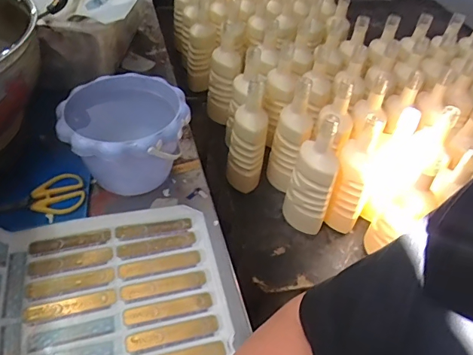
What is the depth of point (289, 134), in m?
0.824
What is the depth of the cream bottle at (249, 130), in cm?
84.1
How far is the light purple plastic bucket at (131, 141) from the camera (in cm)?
56.2
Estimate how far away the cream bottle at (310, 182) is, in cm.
80.0
